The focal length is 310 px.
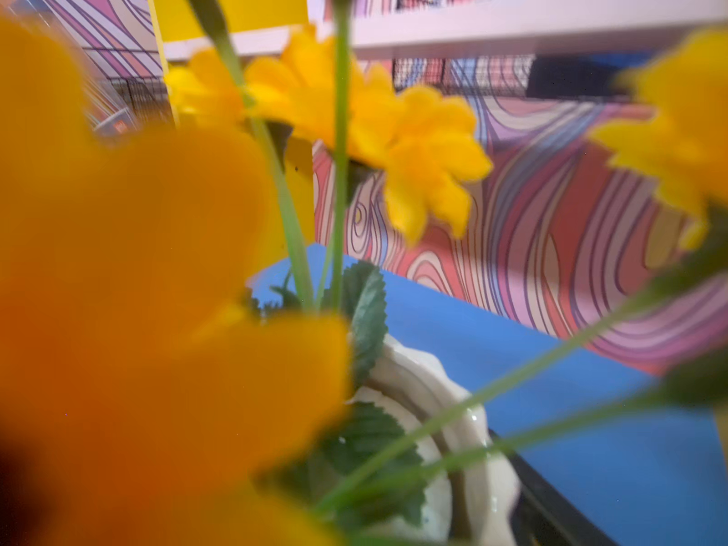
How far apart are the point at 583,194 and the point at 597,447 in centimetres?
32.9

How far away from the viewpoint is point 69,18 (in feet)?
1.339

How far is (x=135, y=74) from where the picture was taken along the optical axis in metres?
0.483

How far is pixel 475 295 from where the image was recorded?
0.598 metres

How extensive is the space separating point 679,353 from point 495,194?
316mm

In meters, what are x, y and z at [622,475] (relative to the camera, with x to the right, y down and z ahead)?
(0.198, 0.146, 0.261)

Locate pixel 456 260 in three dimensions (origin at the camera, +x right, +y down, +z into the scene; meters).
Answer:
(0.169, -0.023, 0.596)

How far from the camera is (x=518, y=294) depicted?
557mm

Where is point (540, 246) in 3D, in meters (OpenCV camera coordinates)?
(0.275, -0.040, 0.518)

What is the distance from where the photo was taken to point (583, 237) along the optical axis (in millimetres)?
485

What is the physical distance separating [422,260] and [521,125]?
0.263m

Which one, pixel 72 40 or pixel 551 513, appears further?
pixel 72 40

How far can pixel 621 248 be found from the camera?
467 mm

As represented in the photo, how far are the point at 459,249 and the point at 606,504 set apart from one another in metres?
0.397

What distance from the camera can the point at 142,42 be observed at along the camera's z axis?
0.487m

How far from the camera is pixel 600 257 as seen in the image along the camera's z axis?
482 mm

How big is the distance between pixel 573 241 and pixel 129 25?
2.553ft

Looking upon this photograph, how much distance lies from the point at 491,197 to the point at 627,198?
16.5 centimetres

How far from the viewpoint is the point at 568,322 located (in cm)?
53.1
